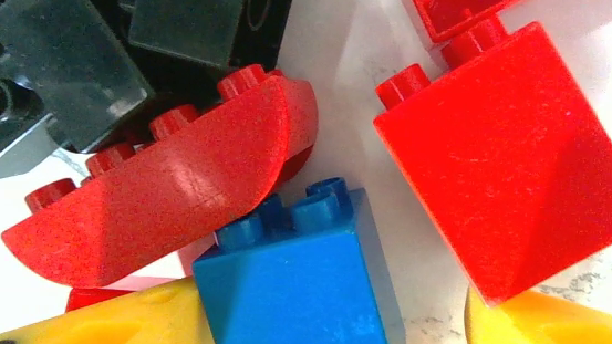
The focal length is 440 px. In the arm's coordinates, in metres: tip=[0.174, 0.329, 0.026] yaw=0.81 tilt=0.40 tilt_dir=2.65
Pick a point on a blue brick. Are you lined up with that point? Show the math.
Blue brick: at (302, 306)
Spot straight below the gripper: (343, 299)
Offset right in the image ≈ -0.006 m
Offset up in the image ≈ 0.005 m
Image right, in the arm's axes = (cos(yaw), sin(yaw)) = (cos(0.81), sin(0.81)) = (0.689, 0.724)
Image up, in the arm's axes = (-sin(yaw), cos(yaw)) = (-0.724, 0.689)
Move = offset right × image right + offset up × image up = -0.006 × (0.689, 0.724) + 0.005 × (-0.724, 0.689) = (-0.008, -0.001) m
Target = tip + move = (0.174, 0.329) + (-0.008, -0.001) = (0.166, 0.328) m
Length of the move = √((-0.008)² + (-0.001)²) = 0.008 m
Lined up (within 0.02 m)? 0.008 < 0.02, so yes
